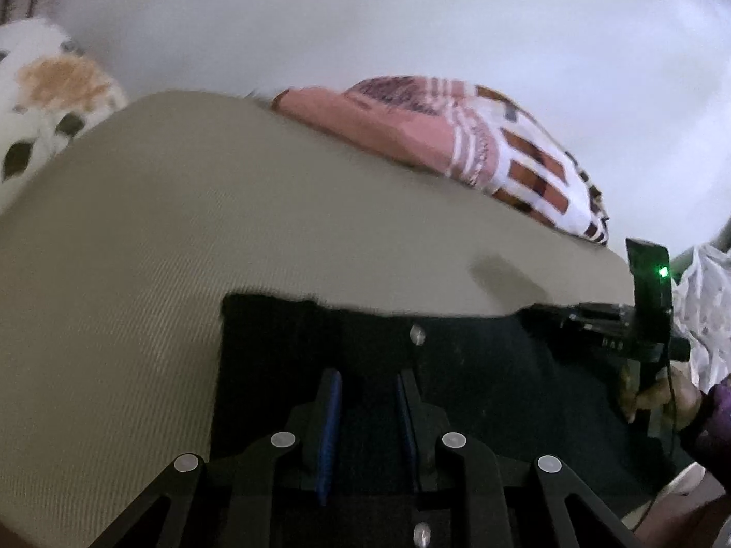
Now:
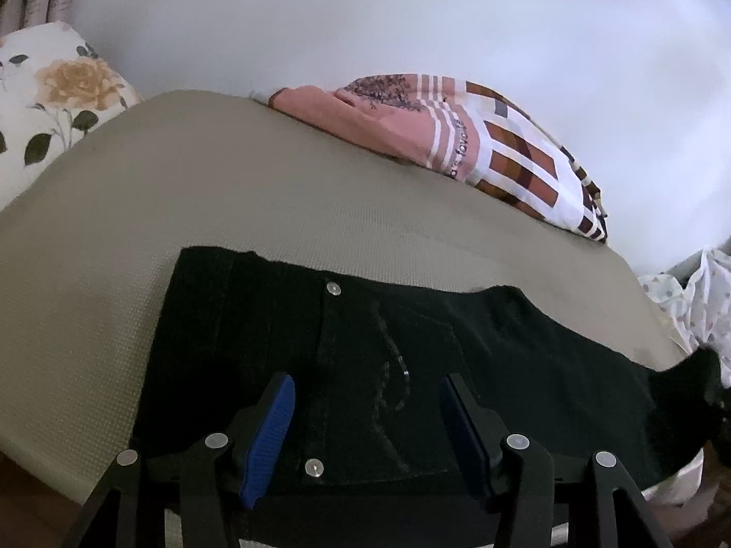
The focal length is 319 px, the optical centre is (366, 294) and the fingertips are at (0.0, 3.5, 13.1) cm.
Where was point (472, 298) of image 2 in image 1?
[518, 323]
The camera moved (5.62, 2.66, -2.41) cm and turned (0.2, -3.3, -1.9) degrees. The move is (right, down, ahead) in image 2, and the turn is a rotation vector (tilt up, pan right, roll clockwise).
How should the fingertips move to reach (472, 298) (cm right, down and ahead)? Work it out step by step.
Match in image 1: (518, 323)
Lens distortion: too large to triangulate
Estimated depth ≈ 29.9 cm
Right of the camera ≈ 10.3 cm
Down from the camera ≈ 0.5 cm
From the fingertips = (right, down, depth) - fingertips = (10.3, 0.5, 29.9) - (0.0, 3.5, 13.1) = (10.3, -3.0, 16.8) cm
Between the fingers? no
